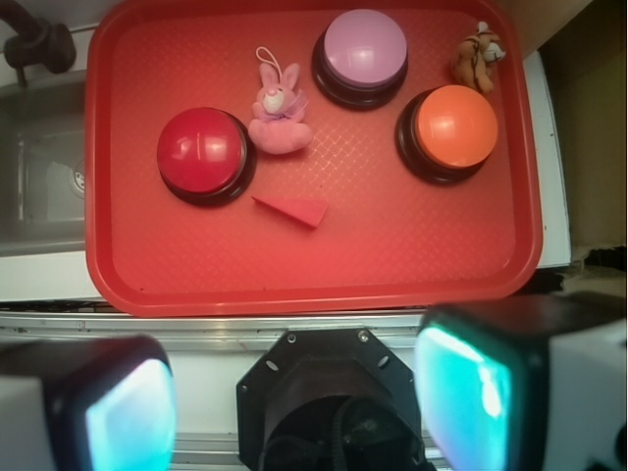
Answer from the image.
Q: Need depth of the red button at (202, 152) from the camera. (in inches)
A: Its depth is about 10.6 in.
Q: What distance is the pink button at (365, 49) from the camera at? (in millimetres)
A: Somewhere near 266 mm.
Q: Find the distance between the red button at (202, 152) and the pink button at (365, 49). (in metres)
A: I get 0.162 m.
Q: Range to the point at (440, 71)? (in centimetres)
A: It's 30.3 cm away.
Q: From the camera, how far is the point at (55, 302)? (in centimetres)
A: Maybe 30.9 cm.
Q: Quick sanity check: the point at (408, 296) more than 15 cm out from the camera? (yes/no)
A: Yes
